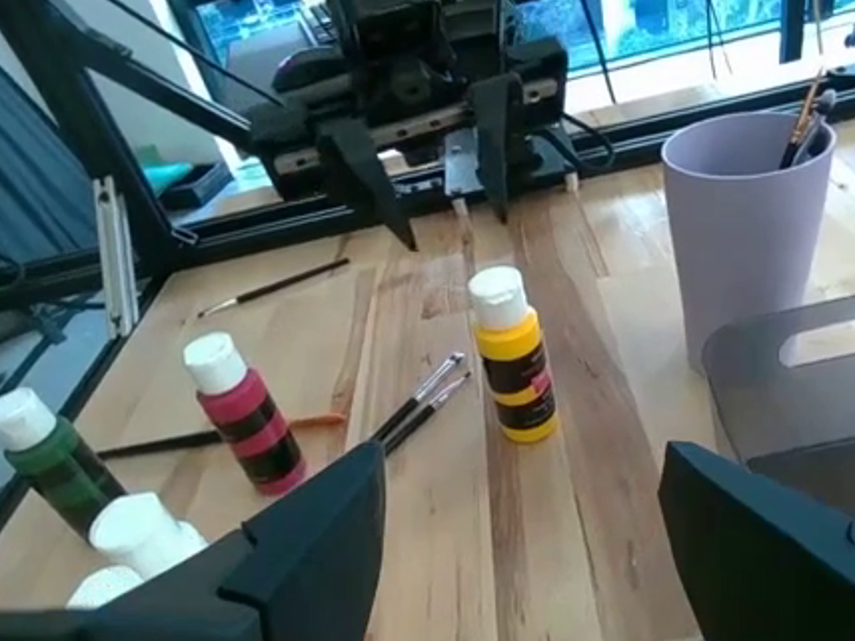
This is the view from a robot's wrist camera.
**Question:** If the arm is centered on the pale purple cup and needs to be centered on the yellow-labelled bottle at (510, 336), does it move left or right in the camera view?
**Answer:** left

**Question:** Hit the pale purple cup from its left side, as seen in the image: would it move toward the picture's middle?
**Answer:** no

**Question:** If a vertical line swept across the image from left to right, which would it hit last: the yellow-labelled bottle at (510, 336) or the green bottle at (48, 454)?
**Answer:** the yellow-labelled bottle

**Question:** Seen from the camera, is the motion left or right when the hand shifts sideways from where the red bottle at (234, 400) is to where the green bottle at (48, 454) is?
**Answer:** left

